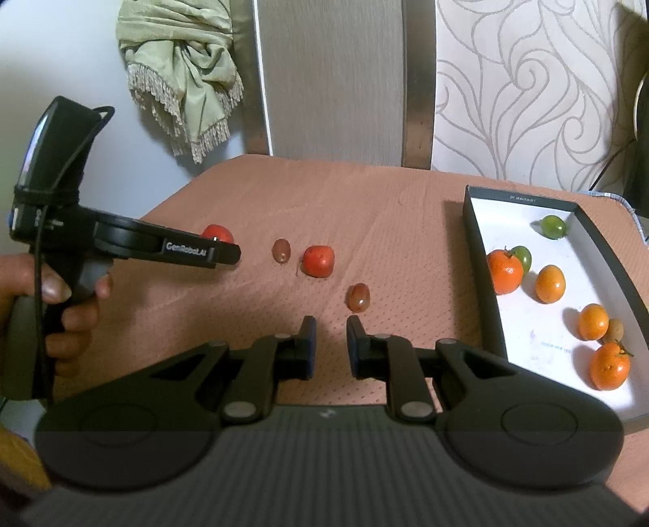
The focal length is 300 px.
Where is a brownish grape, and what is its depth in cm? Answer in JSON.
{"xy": [280, 247], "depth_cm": 30.2}
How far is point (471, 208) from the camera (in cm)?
29.5
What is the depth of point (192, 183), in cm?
50.6
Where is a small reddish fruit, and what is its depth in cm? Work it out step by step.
Position in the image: (319, 257)
Edges: (301, 261), (334, 261)
Size in the image = 334 - 301 = 33 px
True size ≈ 2.9 cm
Depth = focal length · true size / size in the image = 300 · 2.9 / 33 = 26.4 cm
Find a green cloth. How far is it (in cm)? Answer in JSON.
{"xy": [174, 44], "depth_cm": 40.2}
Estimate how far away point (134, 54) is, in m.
0.37
